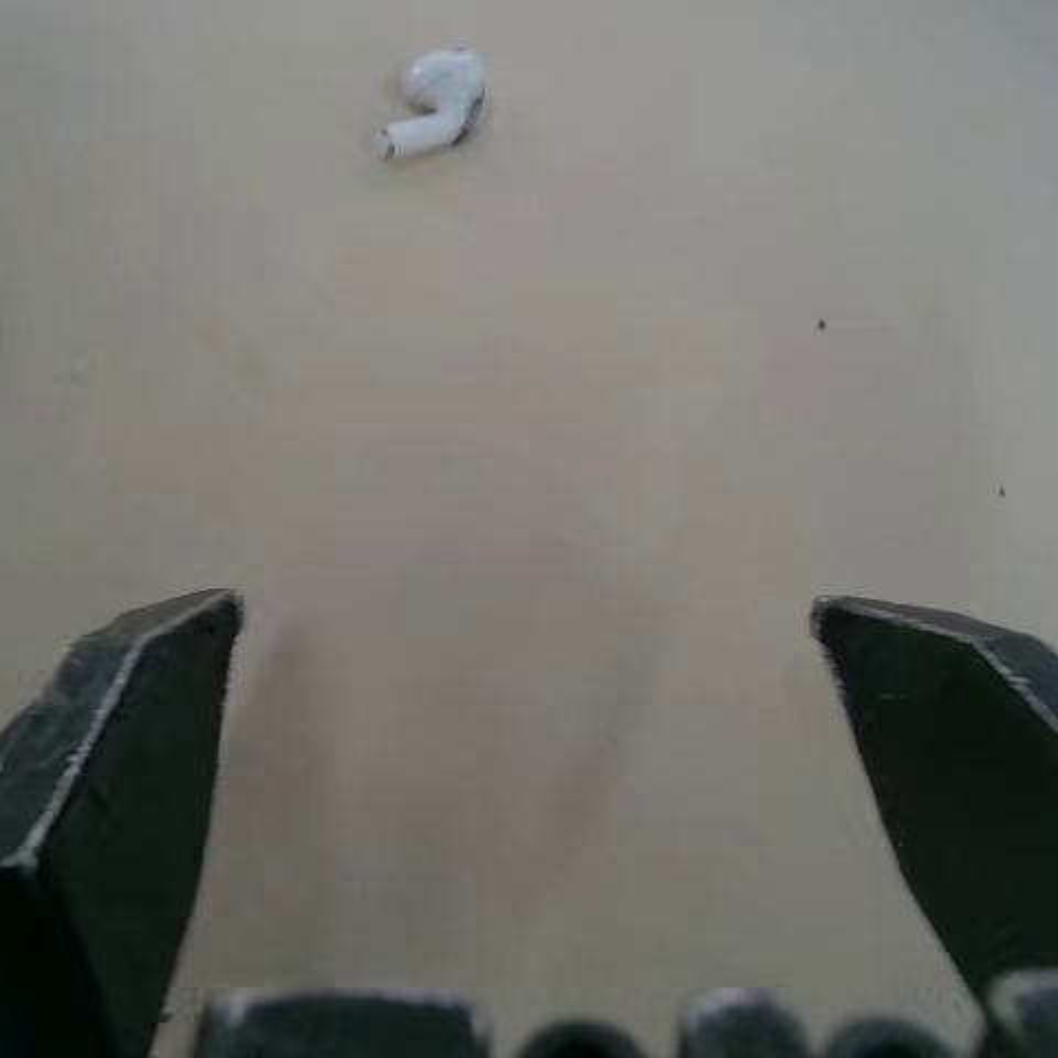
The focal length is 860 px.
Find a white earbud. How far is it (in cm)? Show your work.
Pixel: (444, 82)
Endpoints: (403, 93), (475, 126)
Size in the image = √((475 - 403)² + (126 - 93)²) = 79 px
True size ≈ 1.6 cm
Depth = focal length · true size / size in the image = 860 · 1.6 / 79 = 17.4 cm
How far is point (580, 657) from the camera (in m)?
0.122
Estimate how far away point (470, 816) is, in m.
0.108
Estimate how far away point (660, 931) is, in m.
0.102
